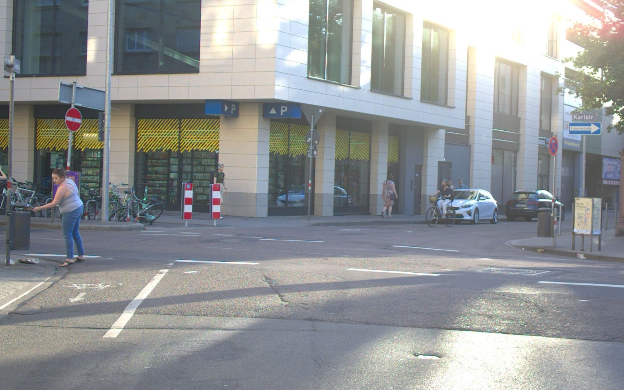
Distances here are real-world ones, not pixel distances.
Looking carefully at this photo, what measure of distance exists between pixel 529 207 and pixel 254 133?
61.9ft

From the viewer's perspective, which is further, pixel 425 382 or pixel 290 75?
pixel 290 75

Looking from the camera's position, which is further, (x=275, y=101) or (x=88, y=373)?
(x=275, y=101)

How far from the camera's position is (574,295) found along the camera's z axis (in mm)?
14656

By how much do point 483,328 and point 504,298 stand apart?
8.71ft

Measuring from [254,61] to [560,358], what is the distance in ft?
86.4

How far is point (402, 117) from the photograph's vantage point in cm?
4410

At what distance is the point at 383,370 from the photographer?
896 cm

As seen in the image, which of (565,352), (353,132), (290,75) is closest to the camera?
(565,352)

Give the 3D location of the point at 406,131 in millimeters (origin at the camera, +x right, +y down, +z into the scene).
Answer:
(4154, -2527, 47831)

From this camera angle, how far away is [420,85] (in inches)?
1762

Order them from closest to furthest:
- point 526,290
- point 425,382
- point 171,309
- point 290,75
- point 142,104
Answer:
point 425,382 < point 171,309 < point 526,290 < point 290,75 < point 142,104

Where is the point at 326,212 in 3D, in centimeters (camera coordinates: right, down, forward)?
(61, 77, 4135)

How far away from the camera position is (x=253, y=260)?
61.1 ft

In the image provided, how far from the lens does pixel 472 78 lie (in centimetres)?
4963

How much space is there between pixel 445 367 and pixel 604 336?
307cm

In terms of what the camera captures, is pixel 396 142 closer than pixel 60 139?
No

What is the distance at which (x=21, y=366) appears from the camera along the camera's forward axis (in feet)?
28.9

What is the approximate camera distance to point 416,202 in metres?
48.2

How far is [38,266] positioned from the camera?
688 inches

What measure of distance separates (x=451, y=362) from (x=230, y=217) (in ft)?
74.2

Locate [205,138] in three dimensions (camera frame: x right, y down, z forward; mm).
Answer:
(-3596, -1795, 38448)

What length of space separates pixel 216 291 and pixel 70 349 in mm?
4400
